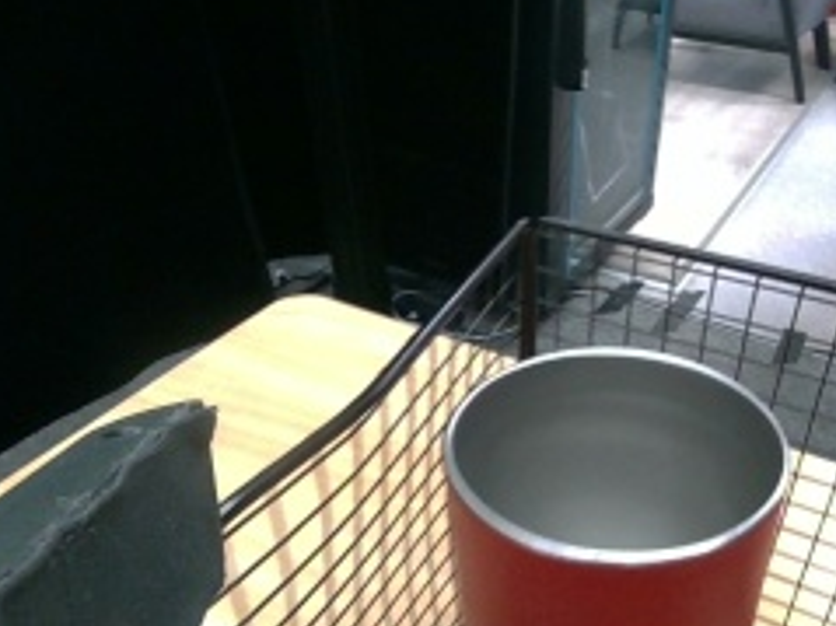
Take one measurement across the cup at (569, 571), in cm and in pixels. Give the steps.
Real span ≈ 7.3 cm
Endpoints: (456, 571), (764, 571)
Span in the image = 764 − 456 = 308 px
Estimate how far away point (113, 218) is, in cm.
108.1
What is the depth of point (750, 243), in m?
1.91
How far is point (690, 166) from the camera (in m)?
2.33
